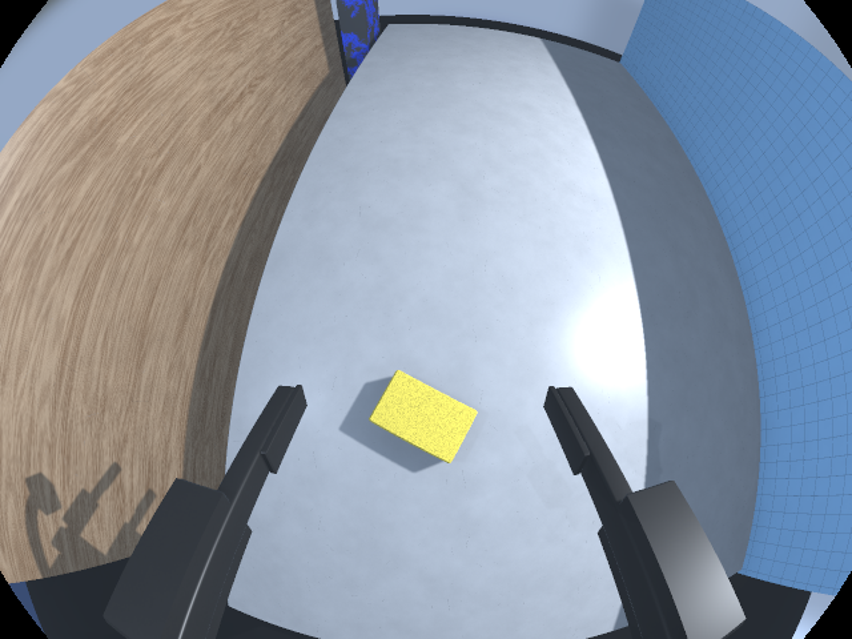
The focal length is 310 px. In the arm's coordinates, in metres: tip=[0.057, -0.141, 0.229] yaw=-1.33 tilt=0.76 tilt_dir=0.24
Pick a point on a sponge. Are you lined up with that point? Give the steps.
Sponge: pixel (422, 417)
Spot straight below the gripper: (424, 414)
Gap right in the image ≈ -0.002 m
Gap up in the image ≈ -0.003 m
Image right, in the arm's axes = (cos(yaw), sin(yaw)) = (cos(-1.33), sin(-1.33)) = (0.238, -0.971)
Image up, in the arm's axes = (-sin(yaw), cos(yaw)) = (0.971, 0.238)
Move = gap right * image right + gap up * image up = -0.002 * (0.238, -0.971) + (-0.003) * (0.971, 0.238) = (-0.003, 0.001) m
Goal = tip + move = (0.057, -0.141) + (-0.003, 0.001) = (0.054, -0.140) m
Distance to move = sqrt((-0.003)^2 + 0.001^2) = 0.003 m
Lined up (within 0.02 m)? 0.003 < 0.02, so yes
